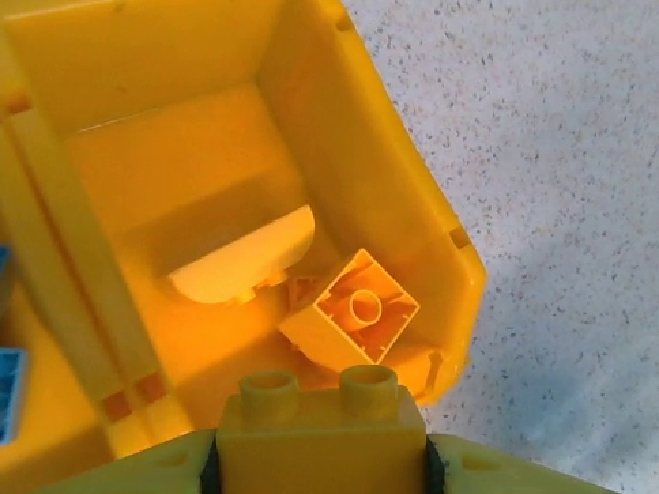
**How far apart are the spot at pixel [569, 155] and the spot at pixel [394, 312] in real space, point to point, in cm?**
19.0 cm

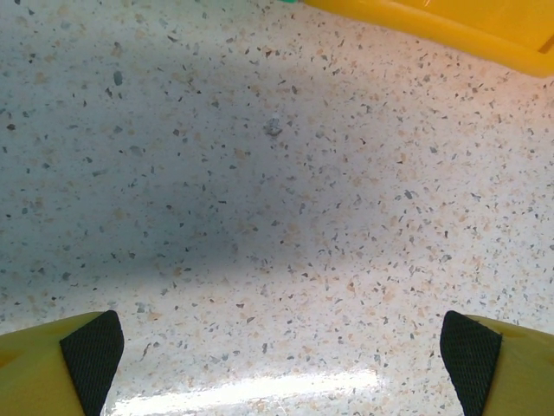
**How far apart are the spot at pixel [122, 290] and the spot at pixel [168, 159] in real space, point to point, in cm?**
5.4 cm

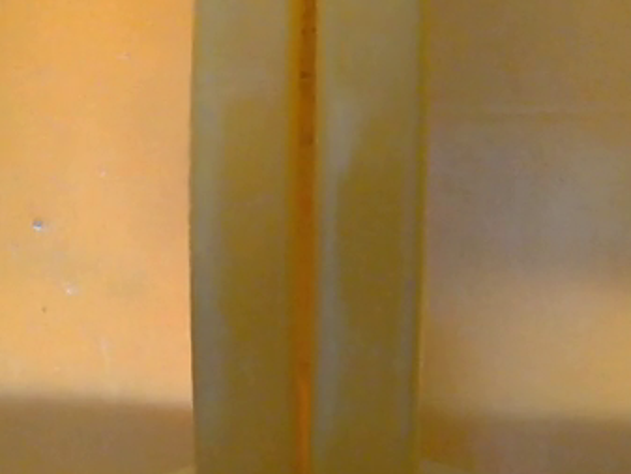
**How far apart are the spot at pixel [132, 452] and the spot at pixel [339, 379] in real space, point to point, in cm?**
6.5 cm

